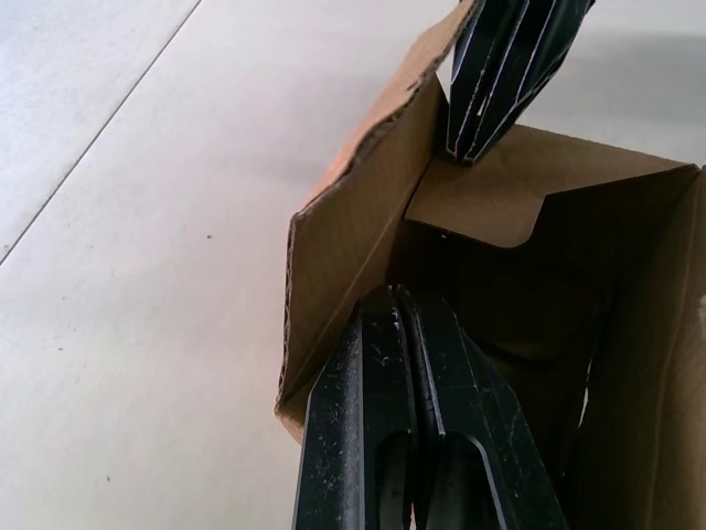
Measured in 3D, the distance from pixel <196, 340> to pixel <218, 146> is 10.1cm.
Measured in 3D, the distance from pixel <50, 451> to pixel <395, 219> is 13.1cm.
Measured in 3D, the distance from pixel <571, 30> to pixel <510, 117> is 2.7cm.
The estimated depth of pixel <218, 146> from the camera is 21.0cm.
Of pixel <571, 30> and pixel <50, 451>, the camera is closer to pixel <571, 30>.
The camera sees pixel <514, 85> at a depth of 10.4cm.
The range from the camera to pixel <196, 340> is 15.6cm.
